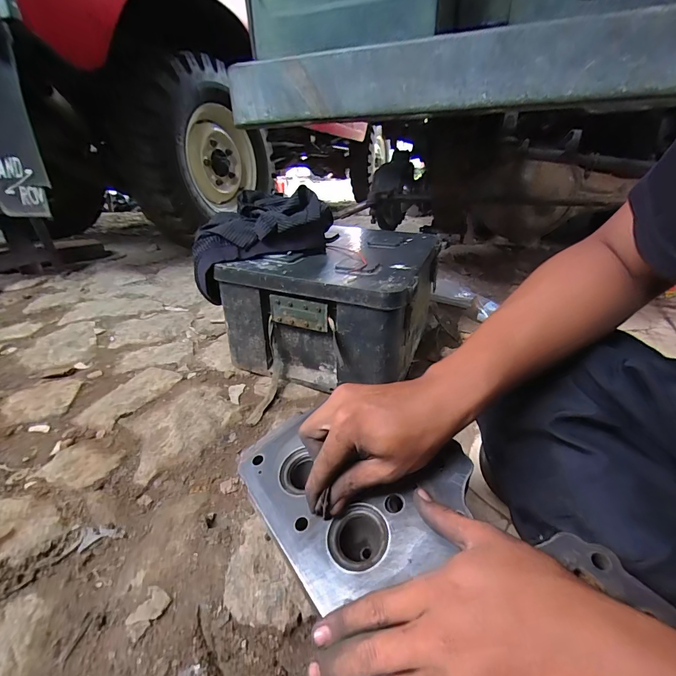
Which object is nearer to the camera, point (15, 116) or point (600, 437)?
point (600, 437)

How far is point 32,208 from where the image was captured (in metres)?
1.050

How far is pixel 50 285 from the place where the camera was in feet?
4.057

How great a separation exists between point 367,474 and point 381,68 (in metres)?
0.626

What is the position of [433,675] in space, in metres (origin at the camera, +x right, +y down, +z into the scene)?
(0.053, 0.187, 0.195)

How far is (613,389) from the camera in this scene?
32.2cm

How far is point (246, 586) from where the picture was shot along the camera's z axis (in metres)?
0.348

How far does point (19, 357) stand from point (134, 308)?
30.5 cm

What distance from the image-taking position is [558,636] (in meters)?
0.185

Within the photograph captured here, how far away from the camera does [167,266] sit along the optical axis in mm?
1414

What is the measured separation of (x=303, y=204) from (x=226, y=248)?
0.176 meters

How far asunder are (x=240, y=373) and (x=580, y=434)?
59.8 cm

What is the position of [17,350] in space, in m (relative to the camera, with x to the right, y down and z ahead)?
(-0.749, 0.030, 0.820)

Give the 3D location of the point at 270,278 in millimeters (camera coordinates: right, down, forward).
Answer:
(-116, -101, 599)

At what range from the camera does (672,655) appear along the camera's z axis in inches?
6.46

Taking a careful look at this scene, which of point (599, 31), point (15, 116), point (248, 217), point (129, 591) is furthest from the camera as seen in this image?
point (15, 116)

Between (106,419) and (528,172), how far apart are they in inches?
43.61

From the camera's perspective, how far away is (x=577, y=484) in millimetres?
309

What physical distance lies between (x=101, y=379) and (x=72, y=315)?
0.380 metres

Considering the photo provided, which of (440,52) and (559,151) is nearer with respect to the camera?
(440,52)

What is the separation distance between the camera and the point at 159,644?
319 millimetres

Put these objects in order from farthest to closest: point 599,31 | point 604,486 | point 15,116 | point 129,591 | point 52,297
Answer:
point 52,297, point 15,116, point 599,31, point 129,591, point 604,486
